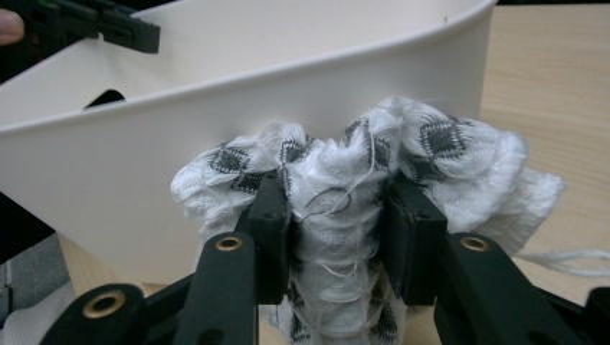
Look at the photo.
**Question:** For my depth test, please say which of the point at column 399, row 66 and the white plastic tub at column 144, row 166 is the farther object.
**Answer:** the white plastic tub at column 144, row 166

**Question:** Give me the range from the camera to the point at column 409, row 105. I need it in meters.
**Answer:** 0.087 m

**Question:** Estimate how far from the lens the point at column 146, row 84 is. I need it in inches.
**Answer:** 11.5 in

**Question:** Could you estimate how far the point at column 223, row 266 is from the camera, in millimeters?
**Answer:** 62 mm

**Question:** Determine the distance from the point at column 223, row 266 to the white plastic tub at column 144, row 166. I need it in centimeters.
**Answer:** 8.5 cm

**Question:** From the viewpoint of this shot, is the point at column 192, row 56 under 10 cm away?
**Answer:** no

